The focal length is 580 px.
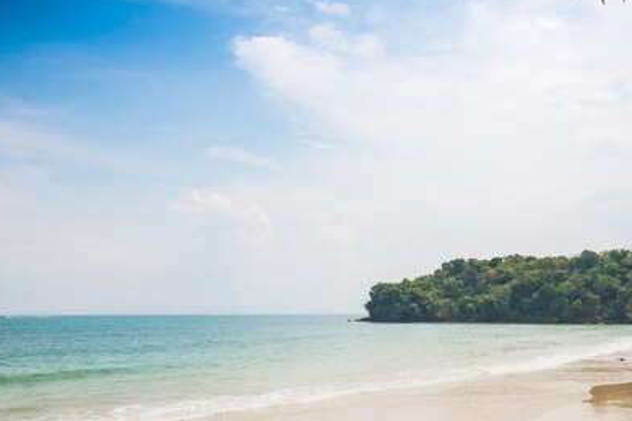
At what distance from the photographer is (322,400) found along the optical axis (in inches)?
683

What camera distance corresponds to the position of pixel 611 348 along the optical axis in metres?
42.6

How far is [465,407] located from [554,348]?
32.8 m

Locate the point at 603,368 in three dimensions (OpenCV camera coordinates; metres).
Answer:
(14.02, 7.68, 27.10)

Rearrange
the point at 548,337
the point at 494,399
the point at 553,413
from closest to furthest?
the point at 553,413
the point at 494,399
the point at 548,337

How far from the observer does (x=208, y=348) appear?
4714 centimetres

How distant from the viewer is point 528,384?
800 inches

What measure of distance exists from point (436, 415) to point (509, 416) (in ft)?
5.68

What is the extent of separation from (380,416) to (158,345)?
138 feet

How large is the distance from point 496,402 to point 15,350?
41441 millimetres

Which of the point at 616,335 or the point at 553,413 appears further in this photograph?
the point at 616,335

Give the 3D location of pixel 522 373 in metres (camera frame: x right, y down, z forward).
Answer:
(9.19, 7.23, 25.01)

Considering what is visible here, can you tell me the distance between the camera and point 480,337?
65403 millimetres

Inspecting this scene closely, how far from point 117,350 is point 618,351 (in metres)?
37.4

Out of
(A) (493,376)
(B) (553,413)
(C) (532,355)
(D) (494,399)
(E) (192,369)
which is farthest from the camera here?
(C) (532,355)

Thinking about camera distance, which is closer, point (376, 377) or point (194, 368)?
point (376, 377)

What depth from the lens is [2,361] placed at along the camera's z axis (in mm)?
36009

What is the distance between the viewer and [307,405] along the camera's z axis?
16341mm

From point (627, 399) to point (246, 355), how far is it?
86.3 feet

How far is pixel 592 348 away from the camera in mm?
42576

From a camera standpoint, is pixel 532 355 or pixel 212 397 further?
pixel 532 355

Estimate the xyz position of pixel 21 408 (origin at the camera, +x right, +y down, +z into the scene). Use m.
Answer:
(-8.13, 5.54, 16.77)

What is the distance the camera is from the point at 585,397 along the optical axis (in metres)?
16.4
